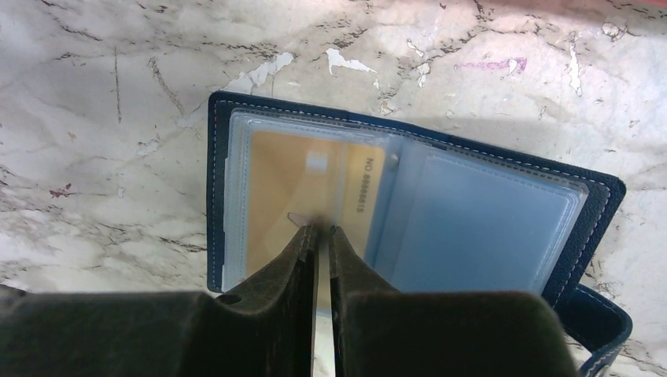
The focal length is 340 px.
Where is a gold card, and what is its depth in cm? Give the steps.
Location: (315, 176)
Edge pixels: (248, 202), (374, 208)
Size in the image = √((374 - 248)² + (208 - 202)²) = 126 px
Actual size ≈ 5.5 cm
Distance = focal length × actual size / size in the image = 340 × 5.5 / 126 = 14.8 cm
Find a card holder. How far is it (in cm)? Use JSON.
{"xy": [510, 210], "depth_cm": 11.6}
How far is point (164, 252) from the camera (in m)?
0.18
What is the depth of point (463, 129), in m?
0.14
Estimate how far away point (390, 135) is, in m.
0.14
